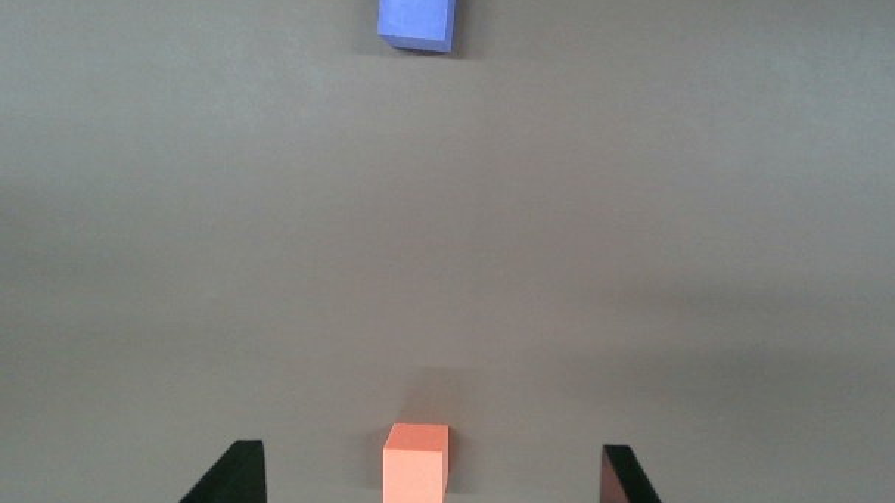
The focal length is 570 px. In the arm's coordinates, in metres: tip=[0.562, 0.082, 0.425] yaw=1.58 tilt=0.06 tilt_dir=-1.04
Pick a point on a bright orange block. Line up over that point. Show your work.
Bright orange block: at (418, 447)
Going straight down, the gripper lands at: (481, 245)
Gap right in the picture ≈ -0.066 m
Gap up in the picture ≈ -0.199 m
Picture right, in the arm's axes = (cos(yaw), sin(yaw)) = (cos(1.58), sin(1.58)) = (-0.009, 1.000)
Picture up, in the arm's axes = (-sin(yaw), cos(yaw)) = (-1.000, -0.009)
Move = gap right × picture right + gap up × picture up = -0.066 × (-0.009, 1.000) + (-0.199) × (-1.000, -0.009) = (0.200, -0.064) m
New position = tip + move = (0.562, 0.082) + (0.200, -0.064) = (0.762, 0.018) m
Length of the move = √(0.200² + (-0.064)²) = 0.210 m
Already lined up (within 0.02 m)? 0.210 ≥ 0.02, so no
